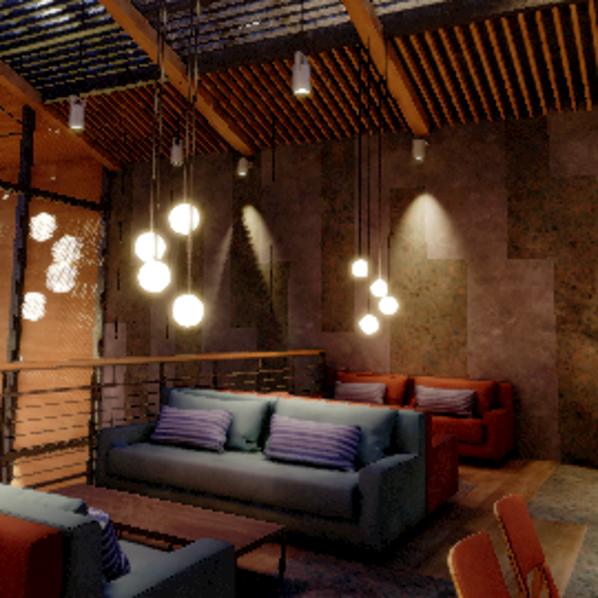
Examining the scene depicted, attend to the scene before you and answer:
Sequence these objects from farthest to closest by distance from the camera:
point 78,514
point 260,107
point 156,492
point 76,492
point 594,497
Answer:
point 260,107 → point 594,497 → point 156,492 → point 76,492 → point 78,514

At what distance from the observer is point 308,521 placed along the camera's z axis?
5.00 metres

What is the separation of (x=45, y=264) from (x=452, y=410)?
25.4 feet

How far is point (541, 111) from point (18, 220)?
294 inches

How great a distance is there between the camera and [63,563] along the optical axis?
2.16 m

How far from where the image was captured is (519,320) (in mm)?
9451

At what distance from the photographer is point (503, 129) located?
9.57 metres

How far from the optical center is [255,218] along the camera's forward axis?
36.0ft

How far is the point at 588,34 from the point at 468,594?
24.6 ft

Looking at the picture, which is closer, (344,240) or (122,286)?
(344,240)

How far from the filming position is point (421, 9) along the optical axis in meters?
7.93

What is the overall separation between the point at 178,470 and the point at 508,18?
600cm

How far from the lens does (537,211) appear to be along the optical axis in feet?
30.8

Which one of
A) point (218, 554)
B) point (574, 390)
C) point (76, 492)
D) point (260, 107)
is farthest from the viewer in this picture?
point (260, 107)

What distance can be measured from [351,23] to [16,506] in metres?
7.29

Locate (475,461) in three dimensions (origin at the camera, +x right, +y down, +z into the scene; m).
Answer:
(1.92, 1.81, 8.87)

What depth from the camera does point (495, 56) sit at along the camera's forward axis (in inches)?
340

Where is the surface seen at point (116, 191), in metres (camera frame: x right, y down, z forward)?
(-3.28, -1.92, 12.12)

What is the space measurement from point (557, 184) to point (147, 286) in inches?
261

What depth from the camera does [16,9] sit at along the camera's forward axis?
28.4 ft

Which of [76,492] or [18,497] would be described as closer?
[18,497]

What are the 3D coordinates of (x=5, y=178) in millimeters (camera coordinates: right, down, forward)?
(-5913, -2421, 13306)

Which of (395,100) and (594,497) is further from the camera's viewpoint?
(395,100)
